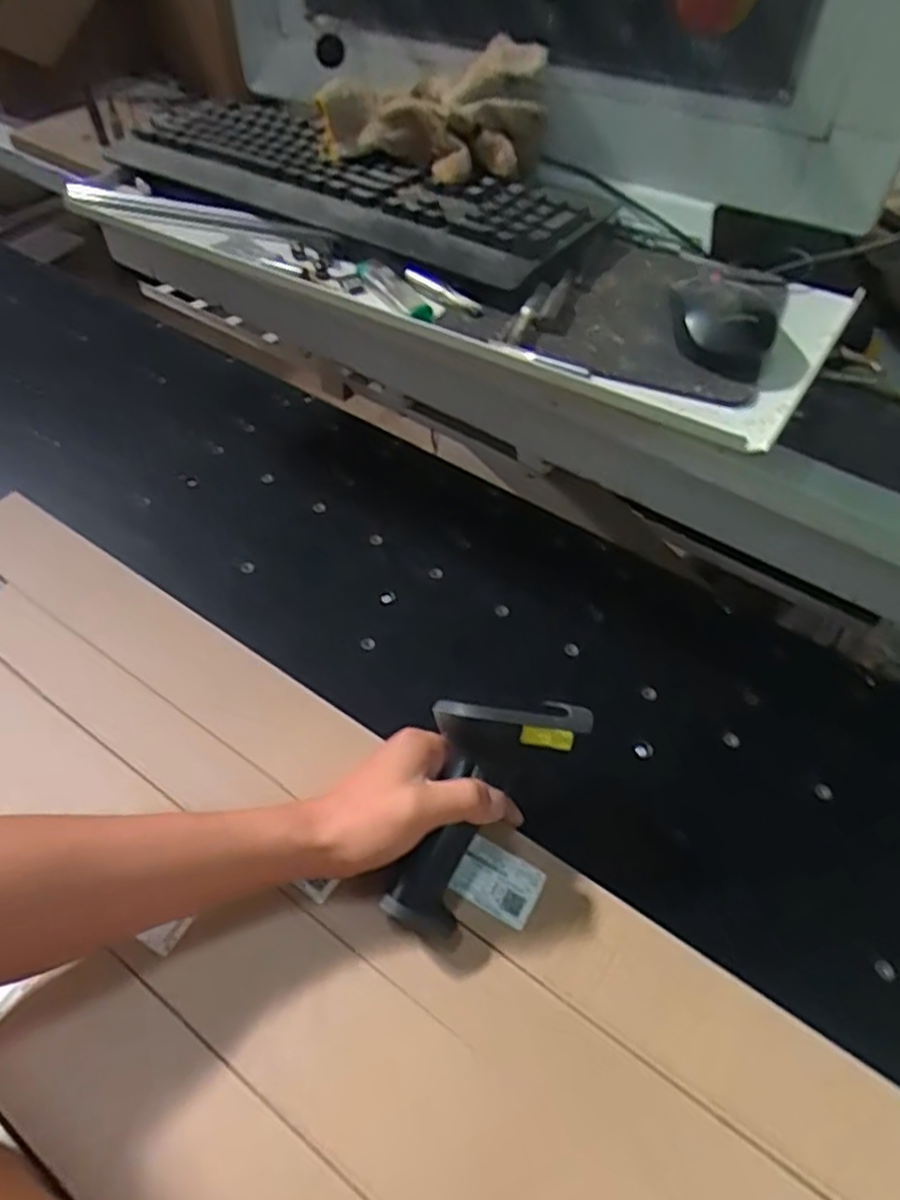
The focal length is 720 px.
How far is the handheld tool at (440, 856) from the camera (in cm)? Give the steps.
Edges: (563, 702), (405, 927)
True span across the line of sight ≈ 16.9 cm
Span in the image = √((563 − 405)² + (927 − 702)²) = 275 px
Depth = focal length × true span / span in the image = 720 × 16.9 / 275 = 44.2 cm
